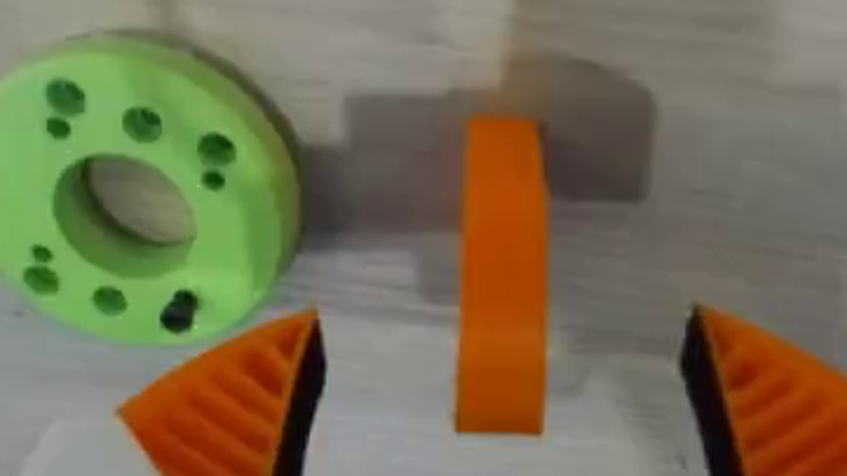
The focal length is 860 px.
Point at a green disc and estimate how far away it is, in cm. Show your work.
Pixel: (116, 99)
Edge pixels: (15, 73), (251, 308)
Size in pixels = √((251 − 15)² + (308 − 73)²) = 333 px
True size ≈ 8.4 cm
Depth = focal length × true size ÷ size in pixels = 860 × 8.4 ÷ 333 = 21.7 cm
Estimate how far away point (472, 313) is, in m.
0.188
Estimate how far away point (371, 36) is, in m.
0.228
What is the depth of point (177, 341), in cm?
25.5
